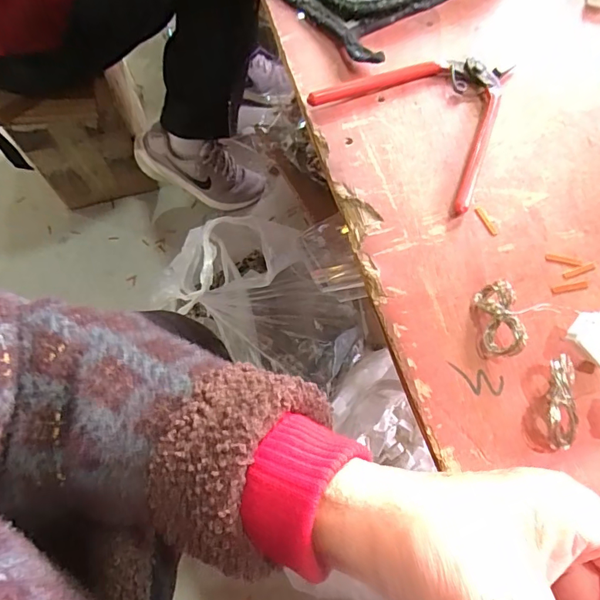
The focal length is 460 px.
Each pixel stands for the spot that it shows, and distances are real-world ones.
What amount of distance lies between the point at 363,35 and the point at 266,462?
0.33m

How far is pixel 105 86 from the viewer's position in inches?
32.80

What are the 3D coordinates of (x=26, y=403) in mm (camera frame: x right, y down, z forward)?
(-131, 51, 227)

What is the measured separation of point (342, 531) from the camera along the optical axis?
14.9cm

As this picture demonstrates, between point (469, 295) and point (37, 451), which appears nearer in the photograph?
point (37, 451)

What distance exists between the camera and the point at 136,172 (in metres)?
1.03

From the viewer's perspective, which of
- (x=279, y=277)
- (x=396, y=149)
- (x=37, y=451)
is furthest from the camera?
(x=279, y=277)

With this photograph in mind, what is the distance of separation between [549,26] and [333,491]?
408mm

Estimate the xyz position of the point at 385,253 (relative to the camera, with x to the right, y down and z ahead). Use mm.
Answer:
(53, -27, 276)

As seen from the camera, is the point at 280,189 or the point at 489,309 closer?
the point at 489,309

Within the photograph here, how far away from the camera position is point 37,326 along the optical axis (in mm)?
249

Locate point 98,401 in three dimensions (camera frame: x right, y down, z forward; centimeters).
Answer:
(-8.8, 4.6, 20.6)

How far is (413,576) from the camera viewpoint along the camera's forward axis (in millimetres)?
134

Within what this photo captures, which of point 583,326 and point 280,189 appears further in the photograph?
point 280,189

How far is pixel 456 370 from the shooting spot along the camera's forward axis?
0.782ft

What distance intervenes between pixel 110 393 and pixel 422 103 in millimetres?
283

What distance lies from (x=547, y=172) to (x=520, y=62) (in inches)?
4.34

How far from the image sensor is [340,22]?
1.217ft

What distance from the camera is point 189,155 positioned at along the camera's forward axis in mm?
905

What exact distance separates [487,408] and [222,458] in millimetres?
141

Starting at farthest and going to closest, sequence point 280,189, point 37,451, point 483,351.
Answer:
point 280,189 > point 483,351 > point 37,451

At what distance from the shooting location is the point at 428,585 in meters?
0.13

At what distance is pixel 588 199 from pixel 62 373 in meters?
0.32
